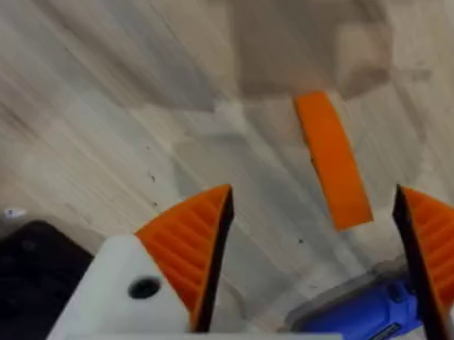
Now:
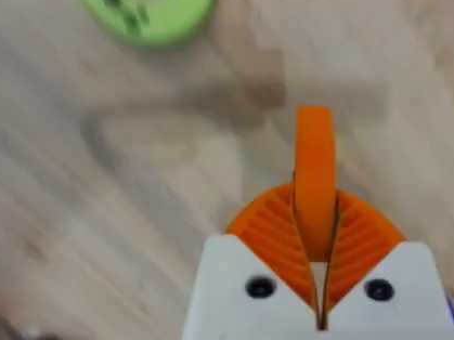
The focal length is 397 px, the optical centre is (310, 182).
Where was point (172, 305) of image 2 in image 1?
hidden
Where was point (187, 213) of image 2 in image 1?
[219, 97]
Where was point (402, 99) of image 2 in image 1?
out of view
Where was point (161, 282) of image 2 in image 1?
[178, 177]
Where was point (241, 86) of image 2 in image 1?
out of view
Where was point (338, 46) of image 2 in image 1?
out of view
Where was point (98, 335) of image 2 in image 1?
[96, 226]
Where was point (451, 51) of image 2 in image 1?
out of view
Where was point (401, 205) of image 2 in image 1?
out of view
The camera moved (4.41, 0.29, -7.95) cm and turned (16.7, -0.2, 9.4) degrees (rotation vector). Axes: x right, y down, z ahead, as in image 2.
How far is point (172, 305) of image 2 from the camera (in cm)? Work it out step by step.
Same point in image 1: hidden, so can't triangulate
Estimated depth ≈ 34.1 cm
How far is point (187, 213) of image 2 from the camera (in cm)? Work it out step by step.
Same point in image 1: (219, 97)
Lens distortion: small
Without the rotation = (219, 97) rotated by (-16.7, 0.2, -9.4) degrees = (219, 229)
Shift in x = 219 − 187 = 32 px
Pixels from centre = 219 − 310 = -91 px
Depth = (focal length × move right − pixels from centre × move ahead) / shift = (397 × 4.41 − (-91) × (-7.95)) / 32 = (1750.77 − 723.45) / 32 = 1027.32 / 32 = 32.1 cm
